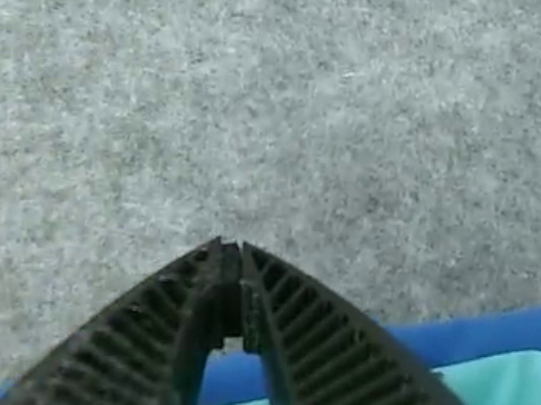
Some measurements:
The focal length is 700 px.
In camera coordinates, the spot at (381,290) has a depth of 6.9 in.
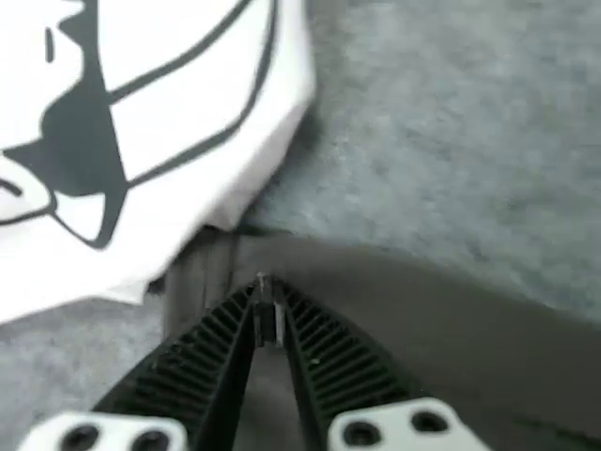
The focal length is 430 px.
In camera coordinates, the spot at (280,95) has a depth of 4.5 in.
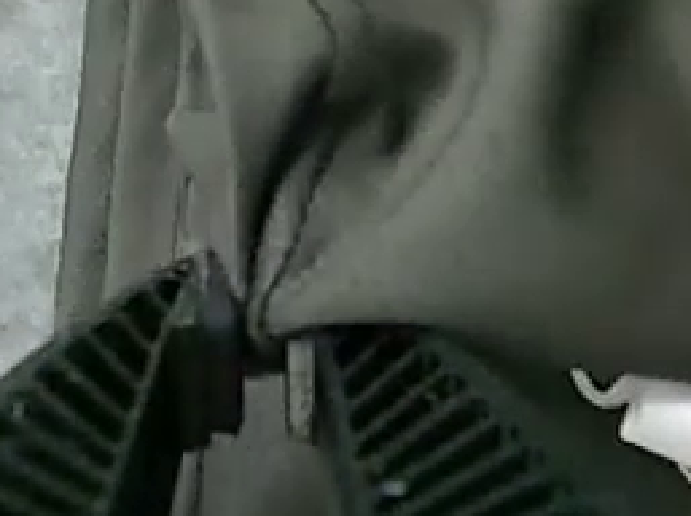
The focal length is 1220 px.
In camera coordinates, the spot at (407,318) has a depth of 4.8 in.
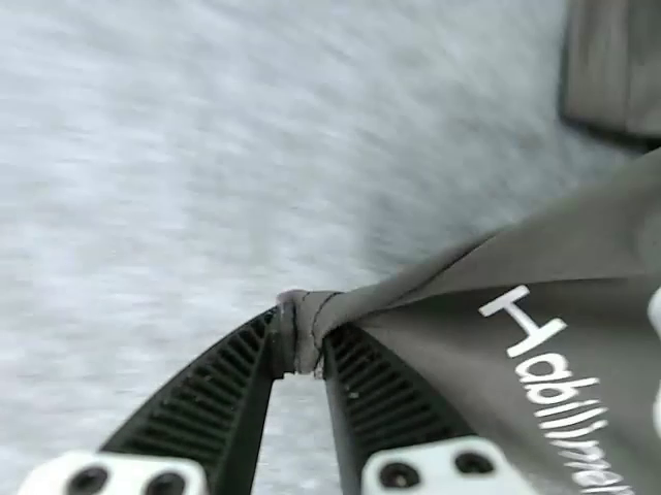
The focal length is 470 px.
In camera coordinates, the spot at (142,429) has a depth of 3.3 in.
